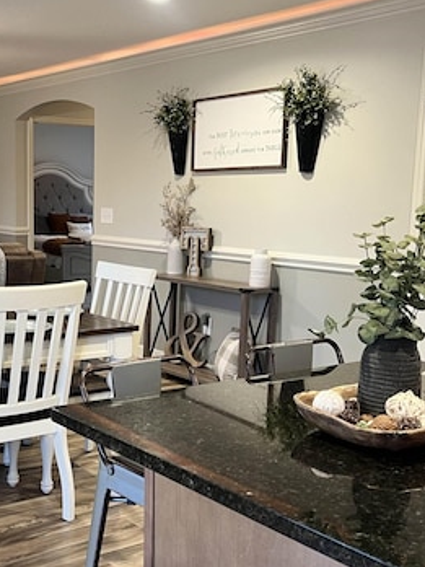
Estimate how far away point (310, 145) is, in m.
4.76
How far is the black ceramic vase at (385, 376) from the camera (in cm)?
150.5
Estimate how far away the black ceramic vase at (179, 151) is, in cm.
569.5
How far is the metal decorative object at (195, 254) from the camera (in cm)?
558.2
